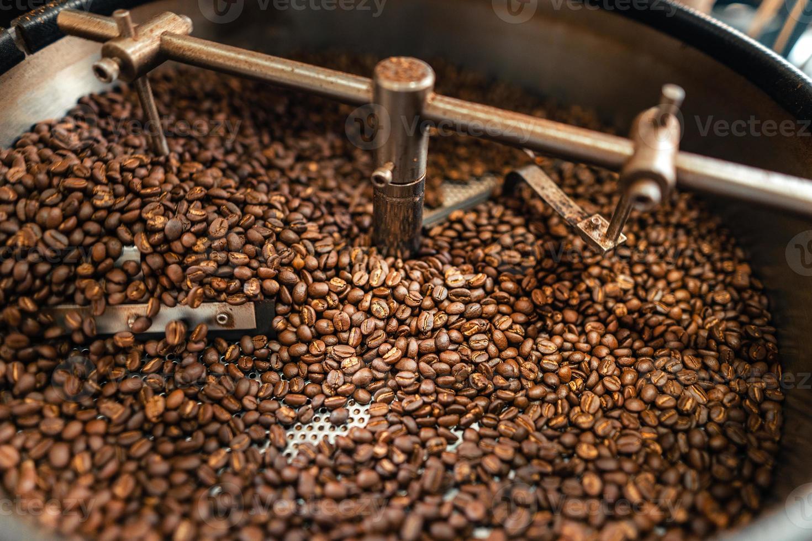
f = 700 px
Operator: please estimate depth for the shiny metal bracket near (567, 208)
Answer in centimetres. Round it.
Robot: 43cm
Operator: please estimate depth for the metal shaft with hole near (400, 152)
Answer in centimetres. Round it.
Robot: 36cm
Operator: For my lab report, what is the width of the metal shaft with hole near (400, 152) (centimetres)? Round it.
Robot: 3cm
